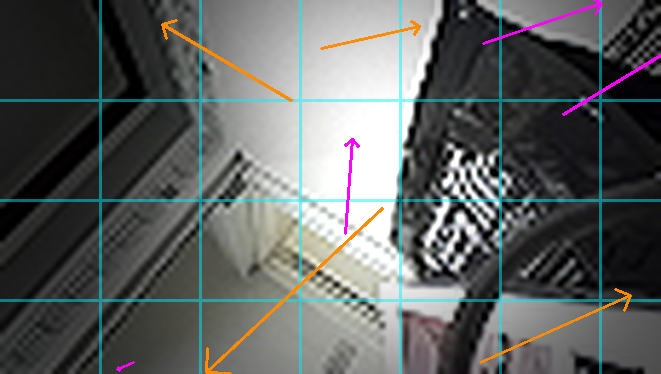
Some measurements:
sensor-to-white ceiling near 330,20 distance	91 cm
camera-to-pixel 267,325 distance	272 cm
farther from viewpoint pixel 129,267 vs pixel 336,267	pixel 336,267
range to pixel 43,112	153 cm
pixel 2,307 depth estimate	140 cm
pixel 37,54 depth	140 cm
